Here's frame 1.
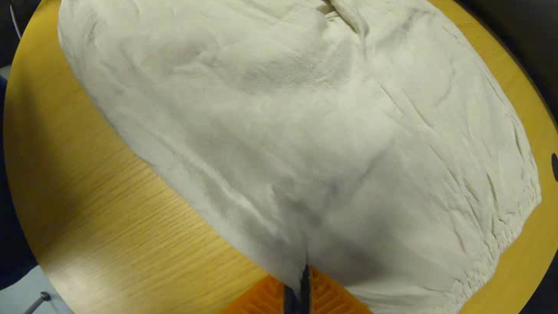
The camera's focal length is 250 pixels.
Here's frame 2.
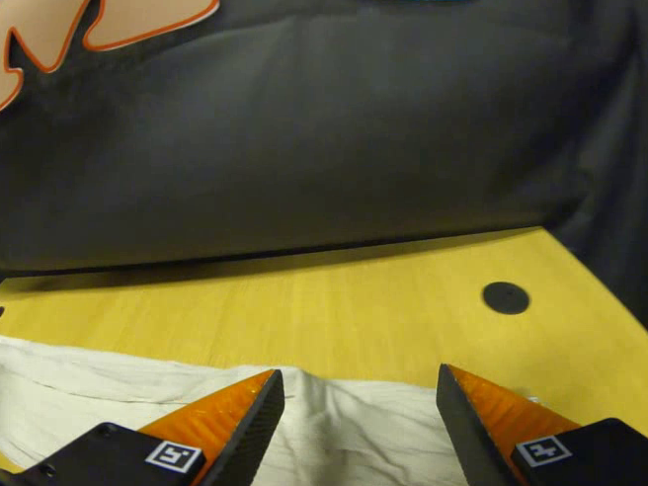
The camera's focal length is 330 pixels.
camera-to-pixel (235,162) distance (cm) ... 26.8
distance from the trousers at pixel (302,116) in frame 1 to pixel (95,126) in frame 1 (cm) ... 15.9
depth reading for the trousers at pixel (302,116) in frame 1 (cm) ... 15.9
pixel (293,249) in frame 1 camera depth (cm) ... 13.8
